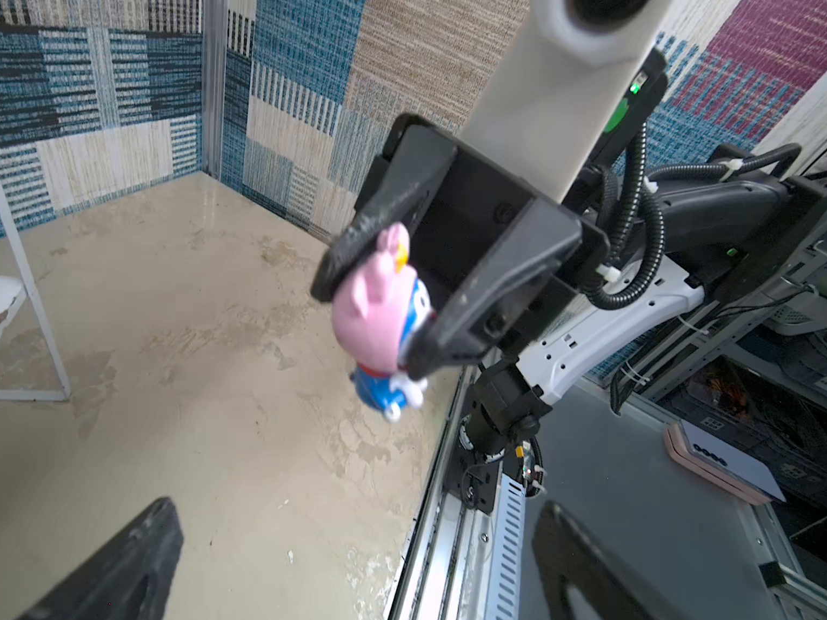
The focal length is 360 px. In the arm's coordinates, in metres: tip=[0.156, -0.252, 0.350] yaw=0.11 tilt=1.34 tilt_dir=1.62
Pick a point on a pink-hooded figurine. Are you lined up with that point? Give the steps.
Pink-hooded figurine: pixel (369, 314)
Spot straight below the gripper: below the image
Offset right in the image ≈ -0.008 m
Offset up in the image ≈ 0.030 m
Image right, in the arm's axes = (cos(yaw), sin(yaw)) = (cos(0.11), sin(0.11)) = (0.994, 0.110)
Image up, in the arm's axes = (-sin(yaw), cos(yaw)) = (-0.110, 0.994)
Move = offset right × image right + offset up × image up = -0.008 × (0.994, 0.110) + 0.030 × (-0.110, 0.994) = (-0.011, 0.029) m
Target = tip + move = (0.156, -0.252) + (-0.011, 0.029) = (0.145, -0.223) m
Distance to move = √((-0.011)² + 0.029²) = 0.031 m
Lined up (within 0.02 m)? 0.031 ≥ 0.02, so no
